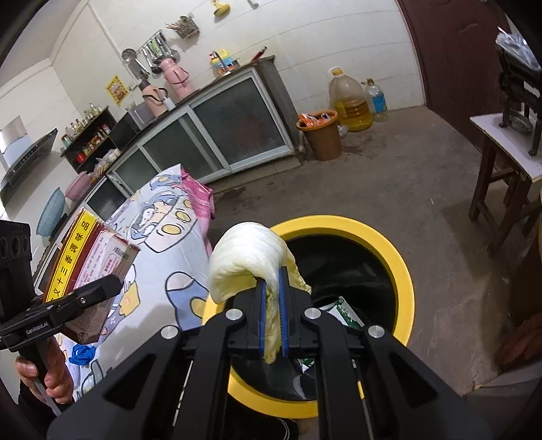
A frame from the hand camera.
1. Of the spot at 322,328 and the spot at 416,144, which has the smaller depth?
The spot at 322,328.
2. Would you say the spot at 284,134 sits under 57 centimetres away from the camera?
No.
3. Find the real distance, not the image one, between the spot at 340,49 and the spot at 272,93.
79.6 centimetres.
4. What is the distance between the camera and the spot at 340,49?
112.5 centimetres.
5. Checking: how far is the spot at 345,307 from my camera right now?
37.5 centimetres.
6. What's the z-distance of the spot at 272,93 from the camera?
102.2 centimetres.
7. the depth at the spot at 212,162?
144.2 centimetres.
